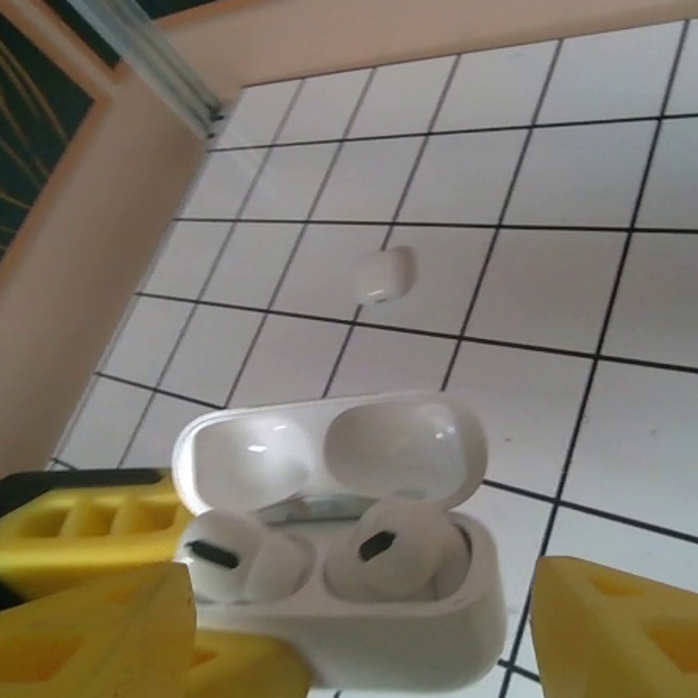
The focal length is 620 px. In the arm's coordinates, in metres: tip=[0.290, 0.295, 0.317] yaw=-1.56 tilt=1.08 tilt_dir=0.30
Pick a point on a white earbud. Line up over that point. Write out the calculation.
White earbud: pixel (242, 561)
Going straight down, the gripper lands at: (369, 594)
Gap right in the image ≈ -0.020 m
Gap up in the image ≈ 0.005 m
Image right, in the arm's axes = (cos(yaw), sin(yaw)) = (cos(-1.56), sin(-1.56)) = (0.011, -1.000)
Image up, in the arm's axes = (-sin(yaw), cos(yaw)) = (1.000, 0.011)
Move = gap right × image right + gap up × image up = -0.020 × (0.011, -1.000) + 0.005 × (1.000, 0.011) = (0.005, 0.020) m
Goal = tip + move = (0.290, 0.295) + (0.005, 0.020) = (0.295, 0.315) m
Length of the move = √(0.005² + 0.020²) = 0.021 m
Lined up to begin with (within 0.02 m)? 0.021 ≥ 0.02, so no
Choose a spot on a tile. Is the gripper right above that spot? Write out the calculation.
Tile: pixel (547, 283)
Going straight down, the gripper lands at: (369, 594)
Gap right in the image ≈ 0.002 m
Gap up in the image ≈ 0.263 m
Image right, in the arm's axes = (cos(yaw), sin(yaw)) = (cos(-1.56), sin(-1.56)) = (0.011, -1.000)
Image up, in the arm's axes = (-sin(yaw), cos(yaw)) = (1.000, 0.011)
Move = gap right × image right + gap up × image up = 0.002 × (0.011, -1.000) + 0.263 × (1.000, 0.011) = (0.263, 0.001) m
Goal = tip + move = (0.290, 0.295) + (0.263, 0.001) = (0.553, 0.296) m
Length of the move = √(0.263² + 0.001²) = 0.263 m
Lined up (within 0.02 m)? 0.263 ≥ 0.02, so no
